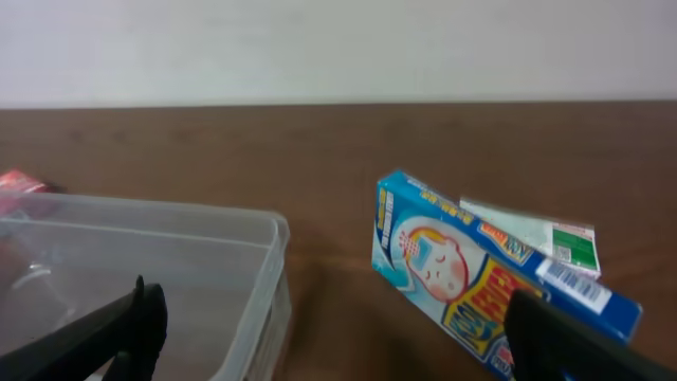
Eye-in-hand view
The distance separating the container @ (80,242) from the fingertips is 314 mm.
Distance from the fingertips to the blue box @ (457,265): 163 mm.
